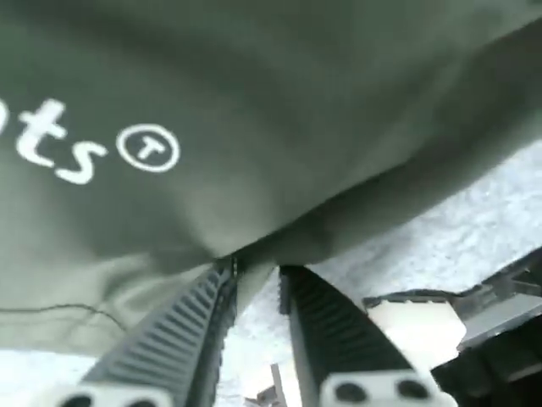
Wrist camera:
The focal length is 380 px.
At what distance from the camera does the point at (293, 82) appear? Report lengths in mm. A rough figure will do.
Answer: 89 mm
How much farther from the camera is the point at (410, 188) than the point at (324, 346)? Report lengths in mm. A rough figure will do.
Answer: 28 mm
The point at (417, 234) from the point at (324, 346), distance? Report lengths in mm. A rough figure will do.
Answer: 72 mm
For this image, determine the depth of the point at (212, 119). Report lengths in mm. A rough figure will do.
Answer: 93 mm
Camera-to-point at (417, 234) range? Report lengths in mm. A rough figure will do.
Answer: 142 mm
